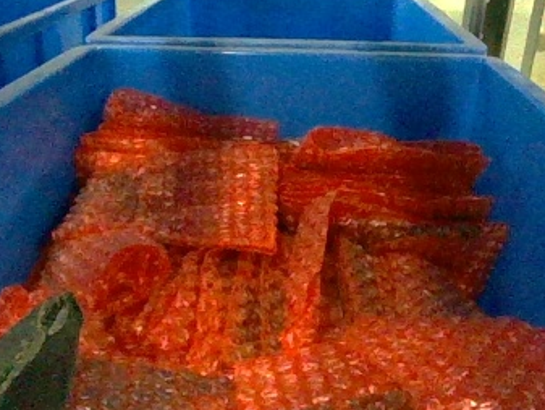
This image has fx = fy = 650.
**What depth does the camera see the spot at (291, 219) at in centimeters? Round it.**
approximately 42 centimeters

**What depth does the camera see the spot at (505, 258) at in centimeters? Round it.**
approximately 43 centimeters

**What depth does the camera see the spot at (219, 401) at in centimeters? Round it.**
approximately 27 centimeters

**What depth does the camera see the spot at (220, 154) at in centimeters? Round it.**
approximately 47 centimeters

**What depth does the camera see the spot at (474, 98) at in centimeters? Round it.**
approximately 52 centimeters

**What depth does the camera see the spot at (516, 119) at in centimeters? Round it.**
approximately 43 centimeters

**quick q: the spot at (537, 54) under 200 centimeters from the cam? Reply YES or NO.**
YES

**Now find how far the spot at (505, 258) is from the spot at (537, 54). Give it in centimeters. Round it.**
approximately 46 centimeters

